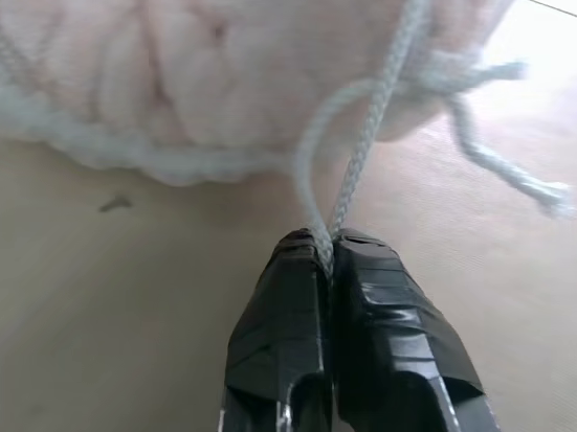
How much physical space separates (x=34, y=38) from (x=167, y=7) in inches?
1.23

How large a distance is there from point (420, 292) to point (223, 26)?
6.3cm

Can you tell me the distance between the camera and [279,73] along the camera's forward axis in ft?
0.27

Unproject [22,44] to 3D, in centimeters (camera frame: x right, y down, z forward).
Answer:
(-5.9, -3.8, 8.7)

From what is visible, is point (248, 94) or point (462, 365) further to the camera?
point (248, 94)

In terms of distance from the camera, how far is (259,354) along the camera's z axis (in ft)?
0.20

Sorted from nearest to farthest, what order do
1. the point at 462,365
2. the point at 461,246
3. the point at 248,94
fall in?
the point at 462,365 → the point at 248,94 → the point at 461,246

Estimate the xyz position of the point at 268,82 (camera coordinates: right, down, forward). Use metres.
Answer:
(-0.004, -0.027, 0.084)

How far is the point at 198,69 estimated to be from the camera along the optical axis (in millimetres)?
85

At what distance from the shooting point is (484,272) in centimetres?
11.6

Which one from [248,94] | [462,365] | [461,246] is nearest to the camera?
[462,365]

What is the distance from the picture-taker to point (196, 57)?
0.08 m

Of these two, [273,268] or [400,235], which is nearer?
[273,268]

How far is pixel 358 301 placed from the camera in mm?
66

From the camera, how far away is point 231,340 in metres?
0.07

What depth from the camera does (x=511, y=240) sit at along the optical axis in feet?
0.41

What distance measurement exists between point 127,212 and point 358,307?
7.4 centimetres

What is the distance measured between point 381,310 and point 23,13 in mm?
94

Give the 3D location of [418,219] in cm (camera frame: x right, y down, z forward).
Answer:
(3.9, 0.1, 12.5)

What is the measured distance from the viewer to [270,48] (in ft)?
0.27

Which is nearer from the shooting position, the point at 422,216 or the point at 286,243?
the point at 286,243

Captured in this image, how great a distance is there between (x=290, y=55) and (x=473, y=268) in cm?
7.8

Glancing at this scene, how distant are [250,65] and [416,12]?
3.2 centimetres
